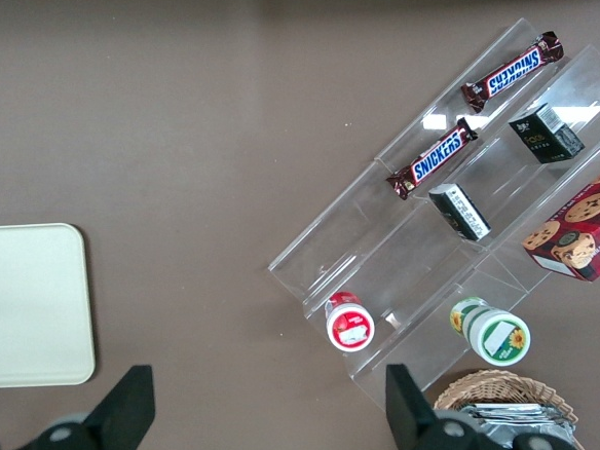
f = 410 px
how far is point column 351, row 114 from point column 310, row 287 in real life
(in millimeters) Answer in a sentence.
Answer: In the real scene, point column 310, row 287 and point column 351, row 114 are separated by 267 millimeters, point to point.
how far away is point column 388, row 167 from the camera in this shot
(in millimeters) Answer in a sentence.
Answer: Looking through the camera, point column 388, row 167 is about 607 millimeters away.
Range to point column 263, row 17? (in millimeters) Tell me briefly.
Answer: The scene depth at point column 263, row 17 is 590 millimeters.
Please give distance of point column 263, row 17 from point column 86, row 77. (in millimeters) Answer in a sentence.
Answer: Going straight from point column 263, row 17 to point column 86, row 77 covers 271 millimeters.
Estimate how far from the lens point column 101, row 95 is. (in millimeters) Answer in a sentence.
Answer: The estimated depth of point column 101, row 95 from the camera is 602 millimeters.
Find the real distance, not the image one, between point column 101, row 95 and point column 388, row 167. (in millimeters) Answer in a sentence.
Answer: The Euclidean distance from point column 101, row 95 to point column 388, row 167 measures 437 millimeters.
